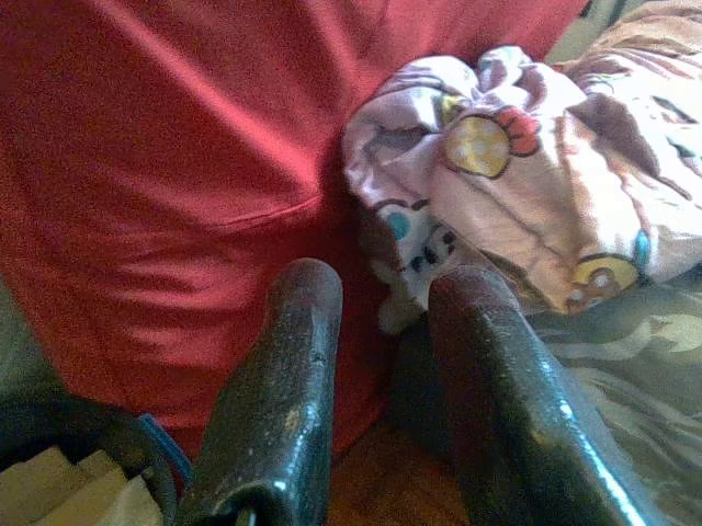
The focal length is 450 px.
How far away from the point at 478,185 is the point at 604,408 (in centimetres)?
24.0

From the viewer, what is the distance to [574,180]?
0.365m

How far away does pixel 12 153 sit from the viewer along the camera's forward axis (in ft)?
0.726

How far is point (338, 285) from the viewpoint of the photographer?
3.89 inches

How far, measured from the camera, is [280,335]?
6.9 cm

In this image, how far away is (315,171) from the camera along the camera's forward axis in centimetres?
40.0

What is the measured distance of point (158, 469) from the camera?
1.379ft

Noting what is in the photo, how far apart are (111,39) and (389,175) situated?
0.915 ft

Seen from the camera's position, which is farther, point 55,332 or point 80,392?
point 80,392

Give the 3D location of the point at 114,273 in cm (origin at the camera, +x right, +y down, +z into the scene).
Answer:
(-15.7, 0.6, 29.1)

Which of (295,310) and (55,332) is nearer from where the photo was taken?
(295,310)

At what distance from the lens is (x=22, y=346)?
33.9 centimetres

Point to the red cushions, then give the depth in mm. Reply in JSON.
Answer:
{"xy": [166, 176], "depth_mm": 269}

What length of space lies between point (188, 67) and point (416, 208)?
0.793 ft

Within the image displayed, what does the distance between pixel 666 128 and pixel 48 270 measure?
1.616 ft

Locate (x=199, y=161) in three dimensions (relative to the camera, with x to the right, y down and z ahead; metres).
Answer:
(-0.096, -0.064, 0.276)

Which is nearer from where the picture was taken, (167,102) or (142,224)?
(167,102)

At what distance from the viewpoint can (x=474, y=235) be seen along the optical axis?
15.43 inches
